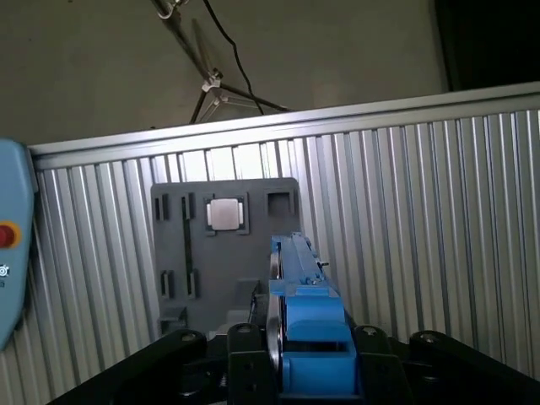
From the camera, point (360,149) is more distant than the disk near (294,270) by twelve inches.
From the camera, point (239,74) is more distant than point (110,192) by thirty inches.
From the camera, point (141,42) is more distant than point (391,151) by thirty inches.
